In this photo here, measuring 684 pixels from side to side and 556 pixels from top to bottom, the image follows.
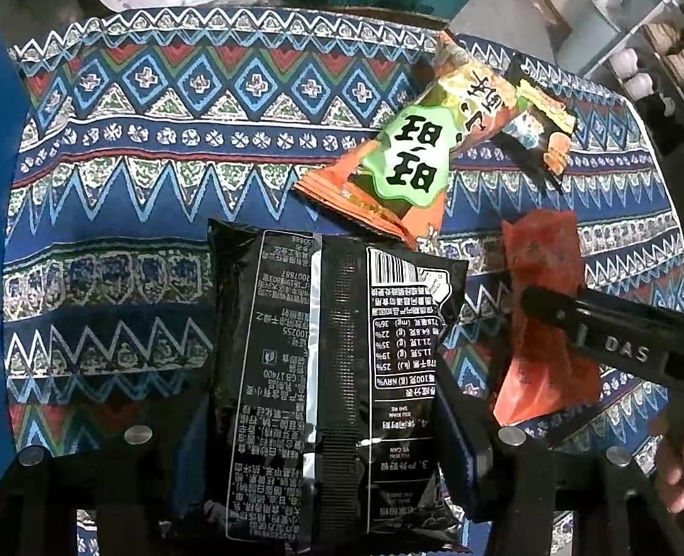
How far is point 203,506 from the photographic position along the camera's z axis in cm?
7.8

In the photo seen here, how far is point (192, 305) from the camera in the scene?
0.17m

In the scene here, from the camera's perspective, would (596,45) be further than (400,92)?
Yes

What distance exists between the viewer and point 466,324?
233 mm

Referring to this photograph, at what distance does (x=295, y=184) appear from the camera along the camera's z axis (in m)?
0.20

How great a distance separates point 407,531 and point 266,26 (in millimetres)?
278

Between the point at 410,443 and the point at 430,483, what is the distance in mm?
13

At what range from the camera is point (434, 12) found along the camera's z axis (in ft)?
1.31

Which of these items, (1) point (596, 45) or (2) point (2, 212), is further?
(1) point (596, 45)

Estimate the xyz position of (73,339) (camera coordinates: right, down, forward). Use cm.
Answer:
(-11.9, 2.9, 14.0)

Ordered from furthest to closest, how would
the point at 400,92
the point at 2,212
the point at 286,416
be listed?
the point at 400,92
the point at 2,212
the point at 286,416

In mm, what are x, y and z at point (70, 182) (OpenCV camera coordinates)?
(-137, -47, 155)

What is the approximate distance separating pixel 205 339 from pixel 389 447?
11.0cm

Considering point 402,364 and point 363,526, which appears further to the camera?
point 402,364

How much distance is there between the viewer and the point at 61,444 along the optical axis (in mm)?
130

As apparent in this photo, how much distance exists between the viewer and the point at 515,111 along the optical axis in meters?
0.21

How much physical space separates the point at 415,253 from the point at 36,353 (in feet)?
0.58

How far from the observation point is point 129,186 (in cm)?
16.8

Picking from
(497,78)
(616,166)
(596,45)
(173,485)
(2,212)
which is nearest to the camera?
(173,485)

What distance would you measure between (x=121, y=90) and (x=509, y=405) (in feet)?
0.96

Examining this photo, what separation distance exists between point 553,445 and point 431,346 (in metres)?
0.18

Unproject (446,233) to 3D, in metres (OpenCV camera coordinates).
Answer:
(0.069, -0.029, 0.247)

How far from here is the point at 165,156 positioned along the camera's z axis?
0.18 metres
